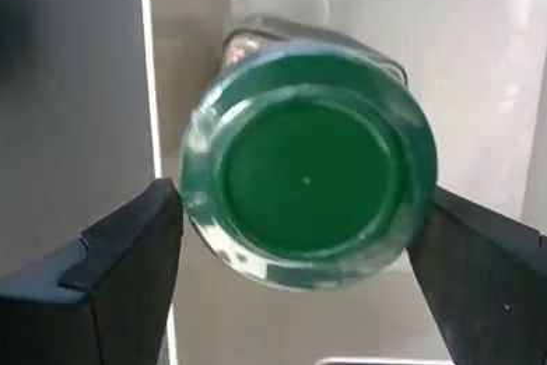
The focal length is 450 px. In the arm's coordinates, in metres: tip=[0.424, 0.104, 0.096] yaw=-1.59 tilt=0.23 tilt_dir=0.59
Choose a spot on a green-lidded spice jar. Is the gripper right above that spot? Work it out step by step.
Green-lidded spice jar: pixel (308, 175)
Spot straight below the gripper: (290, 202)
Gap right in the image ≈ 0.005 m
Gap up in the image ≈ 0.013 m
Image right, in the arm's axes = (cos(yaw), sin(yaw)) = (cos(-1.59), sin(-1.59)) = (-0.019, -1.000)
Image up, in the arm's axes = (-sin(yaw), cos(yaw)) = (1.000, -0.019)
Move = gap right · image right + gap up · image up = 0.005 · (-0.019, -1.000) + 0.013 · (1.000, -0.019) = (0.013, -0.005) m
New position = tip + move = (0.424, 0.104) + (0.013, -0.005) = (0.437, 0.099) m
Distance to move = √(0.013² + (-0.005)²) = 0.014 m
Lined up (within 0.02 m)? 0.014 < 0.02, so yes
